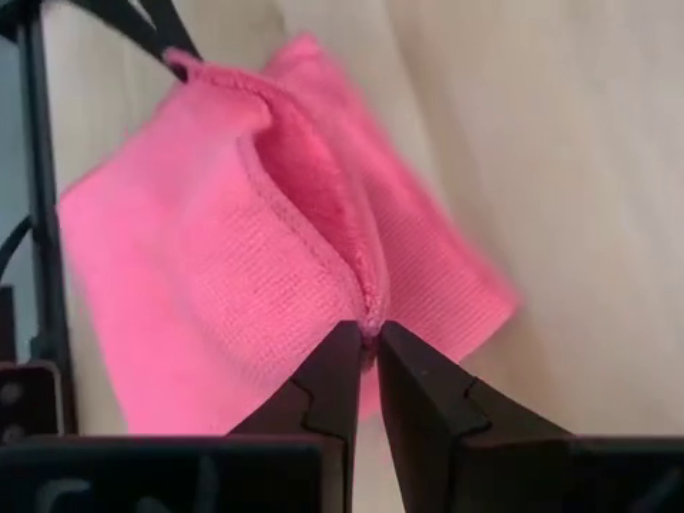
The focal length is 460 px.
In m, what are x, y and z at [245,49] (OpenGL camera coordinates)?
(-0.047, 0.101, -0.223)

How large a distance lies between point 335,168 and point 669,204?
0.365ft

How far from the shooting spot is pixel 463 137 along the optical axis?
0.592 ft

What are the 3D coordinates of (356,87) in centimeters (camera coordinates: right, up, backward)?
(0.6, 7.3, -20.0)

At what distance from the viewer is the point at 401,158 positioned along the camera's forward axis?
0.183 meters

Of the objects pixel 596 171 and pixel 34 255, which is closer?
pixel 596 171

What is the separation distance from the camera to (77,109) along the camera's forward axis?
0.834ft

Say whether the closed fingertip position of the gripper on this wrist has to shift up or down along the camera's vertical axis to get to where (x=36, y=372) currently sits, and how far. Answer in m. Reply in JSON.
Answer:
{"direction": "down", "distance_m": 0.033}

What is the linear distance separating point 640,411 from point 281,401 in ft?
0.429

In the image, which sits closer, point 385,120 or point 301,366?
point 301,366

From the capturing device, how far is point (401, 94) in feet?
0.631

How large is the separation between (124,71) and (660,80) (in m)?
0.247

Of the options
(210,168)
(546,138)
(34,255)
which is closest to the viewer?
(210,168)

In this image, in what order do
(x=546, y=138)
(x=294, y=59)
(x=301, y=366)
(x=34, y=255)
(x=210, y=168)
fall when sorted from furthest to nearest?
(x=34, y=255)
(x=294, y=59)
(x=546, y=138)
(x=210, y=168)
(x=301, y=366)

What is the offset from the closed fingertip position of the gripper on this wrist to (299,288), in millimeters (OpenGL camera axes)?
(-19, 11, -13)

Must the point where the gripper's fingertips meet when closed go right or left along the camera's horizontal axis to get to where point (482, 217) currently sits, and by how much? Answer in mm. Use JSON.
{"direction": "right", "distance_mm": 44}

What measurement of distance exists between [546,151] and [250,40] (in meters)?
0.147

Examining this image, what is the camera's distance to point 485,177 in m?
0.175

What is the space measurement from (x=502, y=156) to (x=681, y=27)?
0.073 meters

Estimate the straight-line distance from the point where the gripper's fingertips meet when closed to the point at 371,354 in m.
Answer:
0.006

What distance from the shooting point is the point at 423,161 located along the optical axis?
183 mm

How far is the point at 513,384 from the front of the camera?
158 mm

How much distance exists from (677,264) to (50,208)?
28.4cm

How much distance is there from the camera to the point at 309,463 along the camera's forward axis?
0.036 meters

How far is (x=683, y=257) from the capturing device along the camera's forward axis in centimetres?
14.9

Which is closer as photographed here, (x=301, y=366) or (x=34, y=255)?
(x=301, y=366)

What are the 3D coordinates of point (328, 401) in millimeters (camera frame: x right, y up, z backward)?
(-2, -21, -67)
